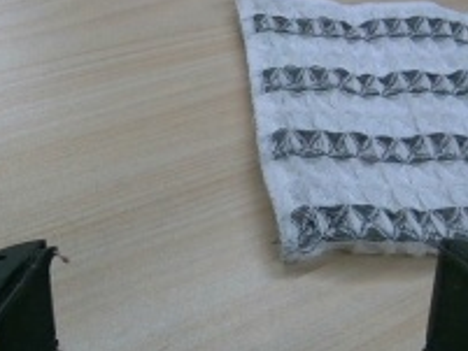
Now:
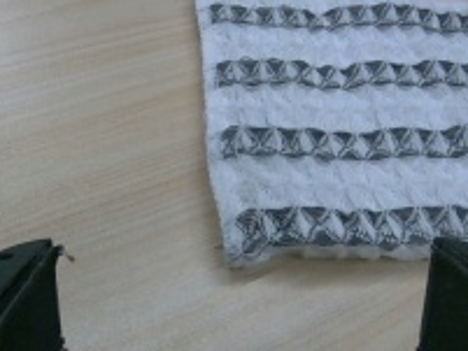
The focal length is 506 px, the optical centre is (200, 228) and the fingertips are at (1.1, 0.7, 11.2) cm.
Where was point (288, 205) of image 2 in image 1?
[339, 203]
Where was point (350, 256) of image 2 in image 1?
[397, 252]
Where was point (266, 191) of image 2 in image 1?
[317, 190]
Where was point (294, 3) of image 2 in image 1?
[332, 15]
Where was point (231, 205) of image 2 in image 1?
[285, 202]
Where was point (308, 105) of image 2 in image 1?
[351, 111]
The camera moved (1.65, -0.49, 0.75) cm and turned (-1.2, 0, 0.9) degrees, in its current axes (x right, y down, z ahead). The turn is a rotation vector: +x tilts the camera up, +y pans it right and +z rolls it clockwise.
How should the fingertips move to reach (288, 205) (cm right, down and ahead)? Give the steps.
In image 1: (339, 203)
Lens distortion: small
Corrected for the turn = (339, 203) rotated by (1.2, 0, -0.9) degrees = (339, 190)
Shift in x = 339 - 288 = 51 px
Pixels from centre = 339 - 200 = 139 px
Depth = (focal length · move right - pixels from centre · move ahead) / shift = (506 · 1.65 - 139 · 0.75) / 51 = (834.9 - 104.25) / 51 = 730.65 / 51 = 14.3 cm
Right of the camera = (x - centre x) · depth / focal length = (288 - 200) · 14.3 / 506 = 2.5 cm
Down from the camera = (y - centre y) · depth / focal length = (205 - 228) · 14.3 / 506 = -0.7 cm
From the fingertips = (right, down, depth) - fingertips = (2.5, -0.7, 14.3) - (1.1, 0.7, 11.2) = (1.4, -1.4, 3.1) cm
Between the fingers? no
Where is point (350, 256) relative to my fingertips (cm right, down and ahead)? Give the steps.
In image 1: (397, 252)
Lens distortion: small
Corrected for the turn = (397, 252) rotated by (1.2, 0, -0.9) degrees = (397, 238)
Shift in x = 397 - 350 = 47 px
Pixels from centre = 397 - 200 = 197 px
Depth = (focal length · move right - pixels from centre · move ahead) / shift = (506 · 1.65 - 197 · 0.75) / 47 = (834.9 - 147.75) / 47 = 687.15 / 47 = 14.6 cm
Right of the camera = (x - centre x) · depth / focal length = (350 - 200) · 14.6 / 506 = 4.3 cm
Down from the camera = (y - centre y) · depth / focal length = (256 - 228) · 14.6 / 506 = 0.8 cm
From the fingertips = (right, down, depth) - fingertips = (4.3, 0.8, 14.6) - (1.1, 0.7, 11.2) = (3.2, 0.1, 3.4) cm
Between the fingers? no
